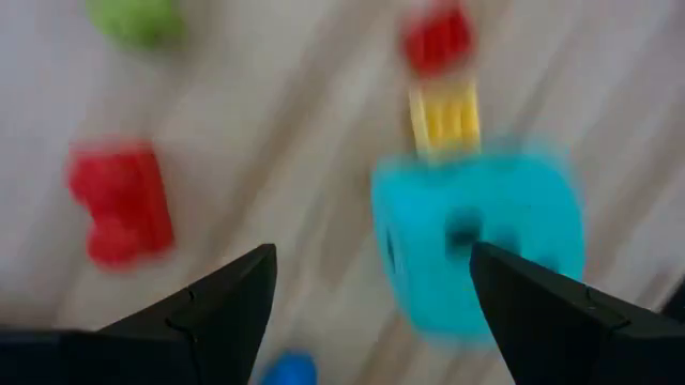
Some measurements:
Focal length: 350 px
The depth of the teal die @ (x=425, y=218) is 14.5cm.
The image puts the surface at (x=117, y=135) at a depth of 18.9cm.
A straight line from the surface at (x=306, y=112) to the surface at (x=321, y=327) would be 13.9cm long.
